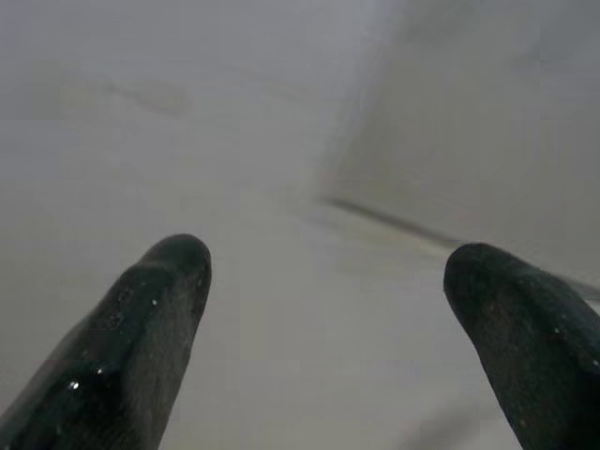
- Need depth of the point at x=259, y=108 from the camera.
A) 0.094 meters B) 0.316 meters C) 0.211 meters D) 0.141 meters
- B
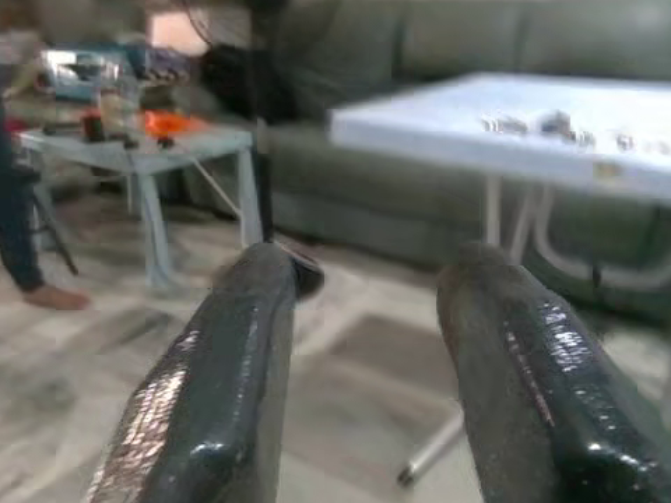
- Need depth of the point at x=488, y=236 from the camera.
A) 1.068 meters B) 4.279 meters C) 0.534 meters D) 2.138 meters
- A
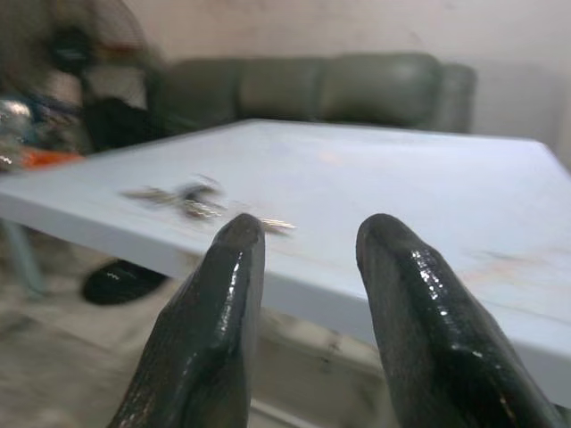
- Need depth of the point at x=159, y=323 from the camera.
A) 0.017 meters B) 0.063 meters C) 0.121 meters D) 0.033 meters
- B
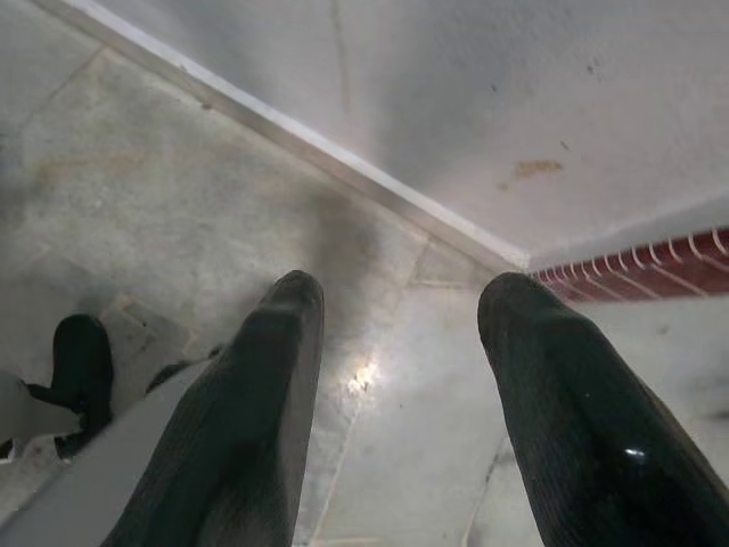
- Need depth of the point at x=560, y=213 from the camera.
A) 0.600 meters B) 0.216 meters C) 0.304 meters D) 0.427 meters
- D
